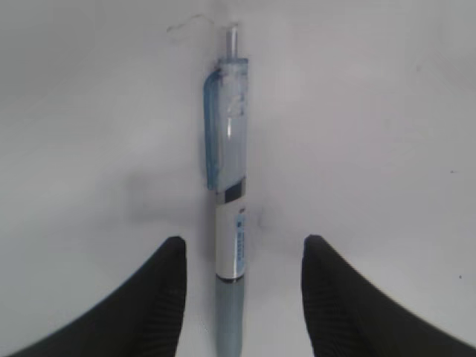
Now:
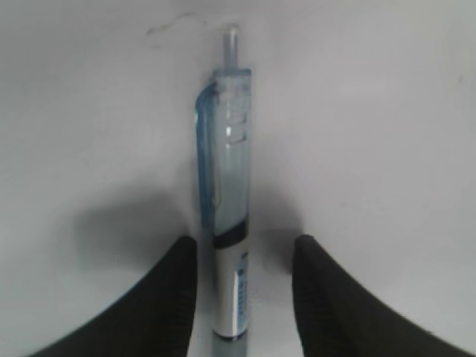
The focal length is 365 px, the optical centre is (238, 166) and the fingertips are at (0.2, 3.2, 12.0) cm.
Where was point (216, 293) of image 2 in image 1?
[217, 243]
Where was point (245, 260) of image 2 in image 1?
[242, 214]
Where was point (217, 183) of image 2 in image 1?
[220, 150]
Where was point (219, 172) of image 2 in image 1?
[221, 141]
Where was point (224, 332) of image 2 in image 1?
[225, 275]
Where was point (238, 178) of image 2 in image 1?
[237, 146]
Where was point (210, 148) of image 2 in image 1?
[214, 121]
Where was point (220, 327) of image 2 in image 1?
[222, 271]
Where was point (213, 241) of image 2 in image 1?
[215, 198]
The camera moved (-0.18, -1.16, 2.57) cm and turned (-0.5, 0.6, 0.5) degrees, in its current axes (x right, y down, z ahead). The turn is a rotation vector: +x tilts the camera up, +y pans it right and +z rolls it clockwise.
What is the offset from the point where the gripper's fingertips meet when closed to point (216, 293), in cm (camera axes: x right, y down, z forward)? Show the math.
In image 1: (217, 243)
Lens distortion: small
Without the rotation = (217, 243) rotated by (0.5, -0.6, -0.5) degrees = (214, 240)
Disparity in y = 240 - 293 = -53 px
Pixels from centre = 240 - 166 = 74 px
Depth = (focal length × move down - pixels from centre × move ahead) / disparity = (365 × (-1.16) - 74 × 2.57) / (-53) = (-423.4 - 190.18) / (-53) = -613.58 / (-53) = 11.6 cm
Right of the camera = (x - centre x) × depth / focal length = (216 - 238) × 11.6 / 365 = -0.7 cm
Down from the camera = (y - centre y) × depth / focal length = (293 - 166) × 11.6 / 365 = 4.0 cm
Offset = (right, down, depth) - fingertips = (-0.7, 4.0, 11.6) - (0.2, 3.2, 12.0) = (-0.9, 0.8, -0.4) cm
Between the fingers? yes
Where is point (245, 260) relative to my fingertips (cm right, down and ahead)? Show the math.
In image 1: (242, 214)
Lens distortion: small
Without the rotation = (242, 214) rotated by (0.5, -0.6, -0.5) degrees = (239, 211)
Disparity in y = 211 - 260 = -49 px
Pixels from centre = 211 - 166 = 45 px
Depth = (focal length × move down - pixels from centre × move ahead) / disparity = (365 × (-1.16) - 45 × 2.57) / (-49) = (-423.4 - 115.65) / (-49) = -539.05 / (-49) = 11.0 cm
Right of the camera = (x - centre x) × depth / focal length = (245 - 238) × 11.0 / 365 = 0.2 cm
Down from the camera = (y - centre y) × depth / focal length = (260 - 166) × 11.0 / 365 = 2.8 cm
Offset = (right, down, depth) - fingertips = (0.2, 2.8, 11.0) - (0.2, 3.2, 12.0) = (0.0, -0.4, -1.0) cm
Between the fingers? yes
